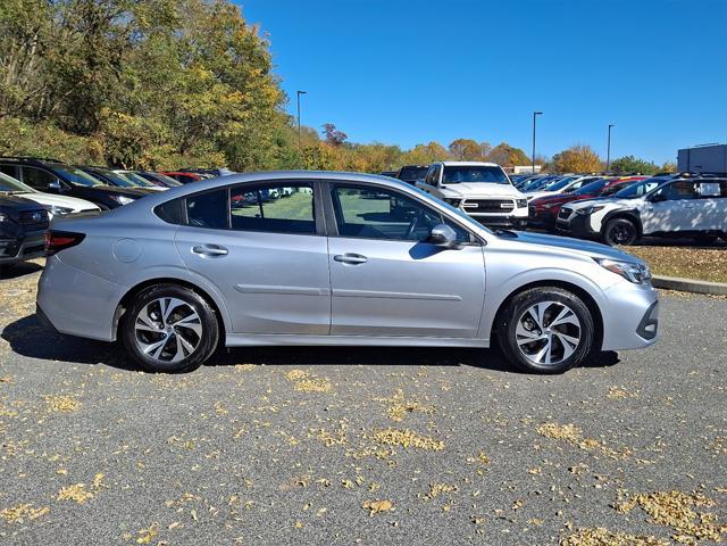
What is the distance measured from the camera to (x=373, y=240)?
4848 mm

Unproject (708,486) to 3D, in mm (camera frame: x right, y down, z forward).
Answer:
(1789, 1105, 3242)

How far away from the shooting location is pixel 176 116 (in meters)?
35.1

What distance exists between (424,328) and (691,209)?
1048cm

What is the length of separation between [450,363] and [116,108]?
2634 centimetres

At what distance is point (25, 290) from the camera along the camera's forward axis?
787 centimetres

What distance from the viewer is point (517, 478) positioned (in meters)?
3.32

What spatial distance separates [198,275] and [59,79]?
24909 millimetres

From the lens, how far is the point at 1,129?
21.7 metres

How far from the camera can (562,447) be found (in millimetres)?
3676

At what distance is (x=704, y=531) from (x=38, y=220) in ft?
29.1

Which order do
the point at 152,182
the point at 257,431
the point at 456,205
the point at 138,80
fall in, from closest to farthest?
the point at 257,431 → the point at 456,205 → the point at 152,182 → the point at 138,80

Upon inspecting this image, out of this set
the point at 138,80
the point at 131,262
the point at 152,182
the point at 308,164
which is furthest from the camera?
the point at 308,164

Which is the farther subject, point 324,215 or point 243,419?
point 324,215

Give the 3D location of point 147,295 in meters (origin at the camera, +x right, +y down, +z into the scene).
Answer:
(-1.66, 0.17, 4.79)

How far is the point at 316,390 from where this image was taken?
4.55m

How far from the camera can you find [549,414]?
4168 millimetres

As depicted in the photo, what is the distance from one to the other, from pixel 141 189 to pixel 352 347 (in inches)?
373

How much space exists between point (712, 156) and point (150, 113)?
114 feet

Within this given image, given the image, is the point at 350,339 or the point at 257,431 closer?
the point at 257,431

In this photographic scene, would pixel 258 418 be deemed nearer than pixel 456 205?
Yes

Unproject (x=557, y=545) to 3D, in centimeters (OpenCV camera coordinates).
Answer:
(85, 119, 273)

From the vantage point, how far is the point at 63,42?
24359 mm
